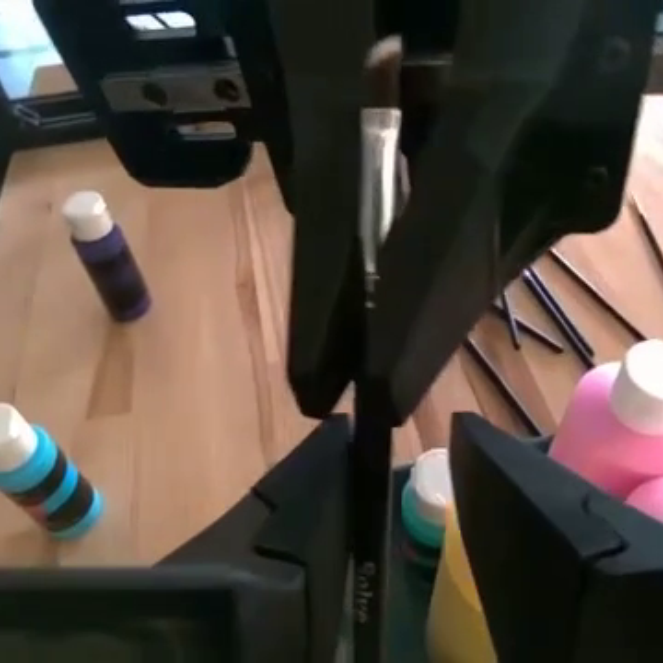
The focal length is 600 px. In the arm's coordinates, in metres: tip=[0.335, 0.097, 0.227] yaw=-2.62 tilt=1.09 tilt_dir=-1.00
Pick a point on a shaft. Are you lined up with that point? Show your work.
Shaft: at (380, 155)
Spot straight below the gripper: (412, 432)
Gap right in the picture ≈ -0.002 m
Gap up in the picture ≈ 0.023 m
Picture right, in the arm's axes = (cos(yaw), sin(yaw)) = (cos(-2.62), sin(-2.62)) = (-0.867, -0.498)
Picture up, in the arm's axes = (-sin(yaw), cos(yaw)) = (0.498, -0.867)
Move = gap right * picture right + gap up * picture up = -0.002 * (-0.867, -0.498) + 0.023 * (0.498, -0.867) = (0.013, -0.019) m
New position = tip + move = (0.335, 0.097) + (0.013, -0.019) = (0.348, 0.078) m
Distance to move = sqrt(0.013^2 + (-0.019)^2) = 0.023 m
Lined up (within 0.02 m)? 0.023 >= 0.02, so no
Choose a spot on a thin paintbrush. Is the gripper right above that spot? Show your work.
Thin paintbrush: at (371, 535)
Spot straight below the gripper: (412, 432)
Gap right in the picture ≈ -0.007 m
Gap up in the picture ≈ -0.021 m
Picture right, in the arm's axes = (cos(yaw), sin(yaw)) = (cos(-2.62), sin(-2.62)) = (-0.867, -0.498)
Picture up, in the arm's axes = (-sin(yaw), cos(yaw)) = (0.498, -0.867)
Move = gap right * picture right + gap up * picture up = -0.007 * (-0.867, -0.498) + (-0.021) * (0.498, -0.867) = (-0.004, 0.022) m
New position = tip + move = (0.335, 0.097) + (-0.004, 0.022) = (0.331, 0.119) m
Distance to move = sqrt((-0.004)^2 + 0.022^2) = 0.022 m
Lined up (within 0.02 m)? 0.022 >= 0.02, so no
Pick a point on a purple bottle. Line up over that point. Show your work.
Purple bottle: at (113, 260)
Spot straight below the gripper: (412, 432)
Gap right in the picture ≈ -0.195 m
Gap up in the picture ≈ 0.251 m
Picture right, in the arm's axes = (cos(yaw), sin(yaw)) = (cos(-2.62), sin(-2.62)) = (-0.867, -0.498)
Picture up, in the arm's axes = (-sin(yaw), cos(yaw)) = (0.498, -0.867)
Move = gap right * picture right + gap up * picture up = -0.195 * (-0.867, -0.498) + 0.251 * (0.498, -0.867) = (0.294, -0.121) m
New position = tip + move = (0.335, 0.097) + (0.294, -0.121) = (0.629, -0.024) m
Distance to move = sqrt(0.294^2 + (-0.121)^2) = 0.318 m
Lined up before the move (within 0.02 m)? 0.318 >= 0.02, so no
